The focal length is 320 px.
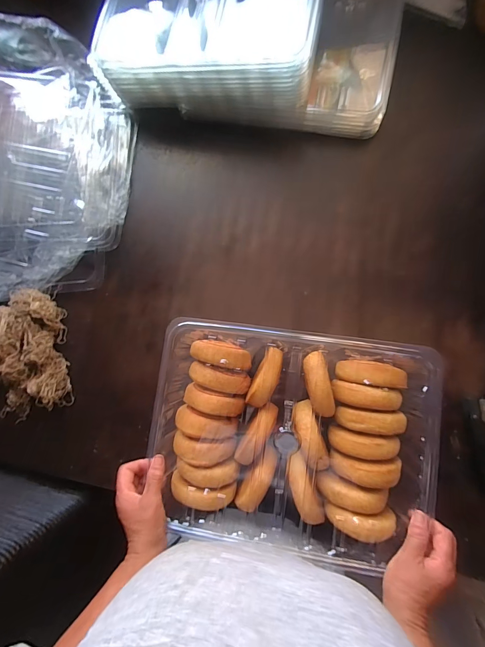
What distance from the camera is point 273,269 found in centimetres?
60.5

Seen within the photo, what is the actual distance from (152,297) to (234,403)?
265 mm

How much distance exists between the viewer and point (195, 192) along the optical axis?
626 mm

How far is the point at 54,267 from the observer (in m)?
0.639

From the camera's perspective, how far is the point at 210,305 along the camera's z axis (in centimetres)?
61.7

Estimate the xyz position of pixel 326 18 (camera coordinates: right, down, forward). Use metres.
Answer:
(0.165, -0.605, 0.609)

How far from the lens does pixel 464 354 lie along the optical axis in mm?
559

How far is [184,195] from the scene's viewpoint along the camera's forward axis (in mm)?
628

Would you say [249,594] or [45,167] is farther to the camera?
[45,167]

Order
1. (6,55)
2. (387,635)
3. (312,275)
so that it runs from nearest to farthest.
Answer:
(387,635), (312,275), (6,55)

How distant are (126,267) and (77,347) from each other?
18.7cm

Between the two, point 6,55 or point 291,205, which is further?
point 6,55

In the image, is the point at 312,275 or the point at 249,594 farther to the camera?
the point at 312,275

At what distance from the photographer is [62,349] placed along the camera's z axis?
632mm

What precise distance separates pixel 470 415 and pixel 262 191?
0.533m

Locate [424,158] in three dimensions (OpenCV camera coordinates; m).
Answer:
(0.338, -0.309, 0.586)

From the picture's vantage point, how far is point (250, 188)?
2.030 feet

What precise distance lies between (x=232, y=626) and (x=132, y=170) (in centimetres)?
70.8

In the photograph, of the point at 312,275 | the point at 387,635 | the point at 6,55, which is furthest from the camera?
the point at 6,55

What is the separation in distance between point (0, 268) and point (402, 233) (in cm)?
81.1

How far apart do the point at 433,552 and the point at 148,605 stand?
35.9 centimetres

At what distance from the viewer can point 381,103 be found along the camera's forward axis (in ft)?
1.860

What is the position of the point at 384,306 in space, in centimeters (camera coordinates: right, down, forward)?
(25.6, -3.2, 57.7)
